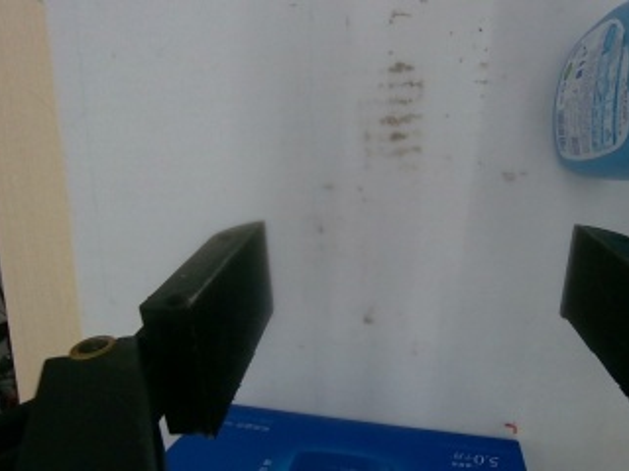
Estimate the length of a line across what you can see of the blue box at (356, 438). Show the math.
Actual span ≈ 23.2 cm
Edge pixels: (181, 438), (498, 438)
Span in pixels = 498 − 181 = 317 px
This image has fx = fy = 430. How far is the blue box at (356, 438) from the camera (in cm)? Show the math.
Distance from the camera = focal length × actual span ÷ span in pixels = 430 × 23.2 ÷ 317 = 31.5 cm
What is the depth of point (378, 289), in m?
0.31
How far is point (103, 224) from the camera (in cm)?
33.6
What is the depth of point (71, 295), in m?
0.37
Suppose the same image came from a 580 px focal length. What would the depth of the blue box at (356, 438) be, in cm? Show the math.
Distance from the camera = focal length × actual span ÷ span in pixels = 580 × 23.2 ÷ 317 = 42.4 cm
